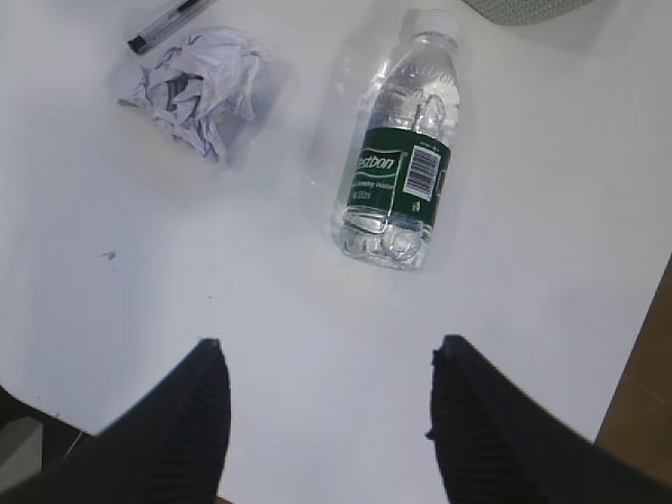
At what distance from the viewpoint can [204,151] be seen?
33.6 cm

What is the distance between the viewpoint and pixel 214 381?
0.337 feet

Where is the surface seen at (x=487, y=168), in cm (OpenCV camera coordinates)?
(11.9, -6.6, 43.2)

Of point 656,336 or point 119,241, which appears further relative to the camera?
point 656,336

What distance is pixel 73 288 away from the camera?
0.337 meters

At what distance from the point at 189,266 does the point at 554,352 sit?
11.40 inches

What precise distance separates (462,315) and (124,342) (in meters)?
0.238

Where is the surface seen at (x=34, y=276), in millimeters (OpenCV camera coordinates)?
(-179, 14, 331)

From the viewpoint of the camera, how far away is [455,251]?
1.376ft

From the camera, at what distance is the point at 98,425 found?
339mm

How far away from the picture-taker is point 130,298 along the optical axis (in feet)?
1.137

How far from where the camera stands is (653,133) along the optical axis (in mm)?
484

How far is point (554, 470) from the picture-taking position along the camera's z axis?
7.1 centimetres

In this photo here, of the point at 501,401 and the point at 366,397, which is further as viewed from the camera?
the point at 366,397

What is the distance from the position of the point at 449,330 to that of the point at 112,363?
23.4 centimetres

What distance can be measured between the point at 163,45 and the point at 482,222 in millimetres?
261
